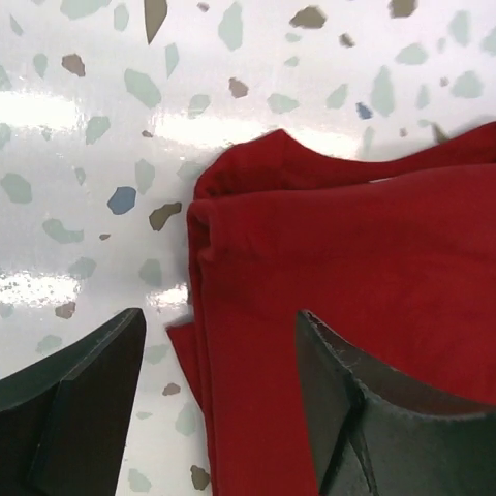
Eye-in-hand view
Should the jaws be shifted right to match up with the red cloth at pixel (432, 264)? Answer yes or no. Yes.
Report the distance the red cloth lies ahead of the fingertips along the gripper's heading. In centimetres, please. Approx. 6.4 cm.
